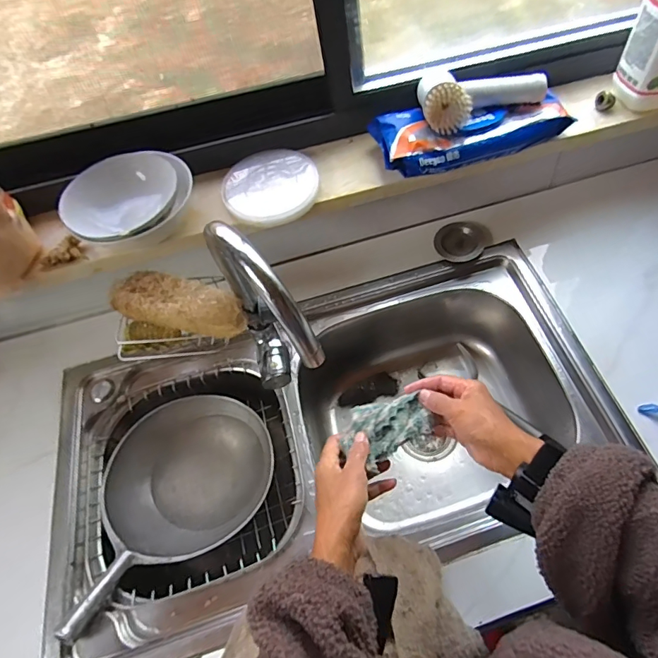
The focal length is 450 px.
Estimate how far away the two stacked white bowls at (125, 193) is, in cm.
64.4
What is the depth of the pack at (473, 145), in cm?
71.9
